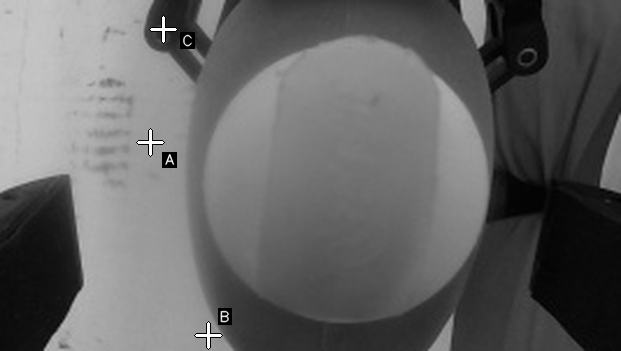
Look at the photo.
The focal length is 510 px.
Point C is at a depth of 12.4 cm.
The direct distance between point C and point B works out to 25.6 cm.
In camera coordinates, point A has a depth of 32.4 cm.
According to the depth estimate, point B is 33.3 cm from the camera.
